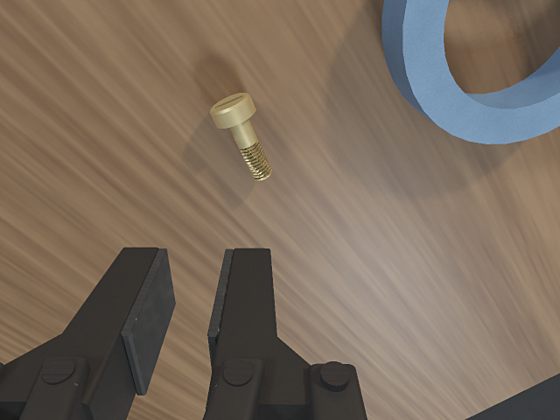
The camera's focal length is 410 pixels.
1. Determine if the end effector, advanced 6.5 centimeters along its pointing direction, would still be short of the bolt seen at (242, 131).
Yes.
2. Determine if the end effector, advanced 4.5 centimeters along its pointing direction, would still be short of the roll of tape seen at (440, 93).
Yes.
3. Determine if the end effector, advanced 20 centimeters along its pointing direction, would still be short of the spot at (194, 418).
No.
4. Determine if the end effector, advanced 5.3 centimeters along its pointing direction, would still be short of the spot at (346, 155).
Yes.
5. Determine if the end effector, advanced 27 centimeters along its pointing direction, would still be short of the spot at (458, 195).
No.
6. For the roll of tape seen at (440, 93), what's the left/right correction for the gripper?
Roughly 3.4 inches to the right.
